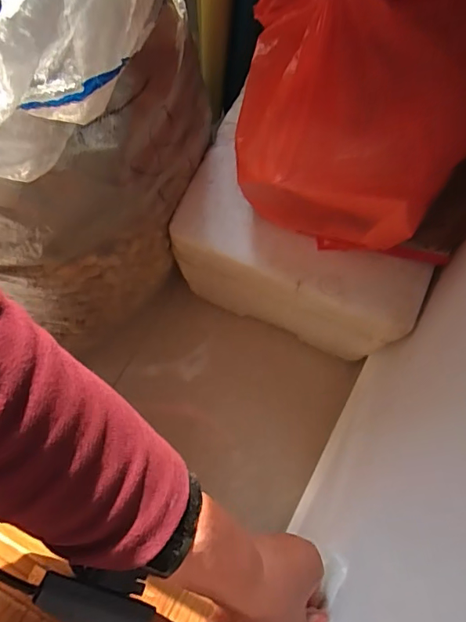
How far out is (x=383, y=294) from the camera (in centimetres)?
57.6

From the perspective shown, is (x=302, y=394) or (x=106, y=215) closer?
(x=106, y=215)

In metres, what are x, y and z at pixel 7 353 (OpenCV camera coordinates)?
(-0.094, 0.018, 0.200)

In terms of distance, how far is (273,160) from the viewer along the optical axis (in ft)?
1.638

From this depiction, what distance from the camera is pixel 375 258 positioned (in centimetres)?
59.7

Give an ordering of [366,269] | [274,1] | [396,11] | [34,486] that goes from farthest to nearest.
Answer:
[366,269] → [274,1] → [396,11] → [34,486]

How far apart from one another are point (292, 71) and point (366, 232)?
0.623ft

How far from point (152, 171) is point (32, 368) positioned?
36.6 centimetres

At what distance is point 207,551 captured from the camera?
28.7 centimetres

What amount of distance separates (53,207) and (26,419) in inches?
12.43

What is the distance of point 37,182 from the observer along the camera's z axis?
1.458 ft

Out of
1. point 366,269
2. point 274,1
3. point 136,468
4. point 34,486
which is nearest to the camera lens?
point 34,486

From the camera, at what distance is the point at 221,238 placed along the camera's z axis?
60.2cm

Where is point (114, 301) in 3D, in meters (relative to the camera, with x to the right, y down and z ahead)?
(-0.168, -0.014, 0.677)

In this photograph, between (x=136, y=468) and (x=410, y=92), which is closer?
(x=136, y=468)

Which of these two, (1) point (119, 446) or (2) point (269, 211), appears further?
(2) point (269, 211)

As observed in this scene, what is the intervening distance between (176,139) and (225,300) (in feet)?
1.058

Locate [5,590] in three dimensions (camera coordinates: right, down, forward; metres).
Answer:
(-0.149, 0.183, 0.319)

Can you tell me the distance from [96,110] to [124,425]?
0.271 metres

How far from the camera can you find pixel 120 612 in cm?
27.0

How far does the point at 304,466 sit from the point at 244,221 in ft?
1.480

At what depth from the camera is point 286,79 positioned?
0.475 metres

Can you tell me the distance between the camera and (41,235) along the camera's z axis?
47.8 cm
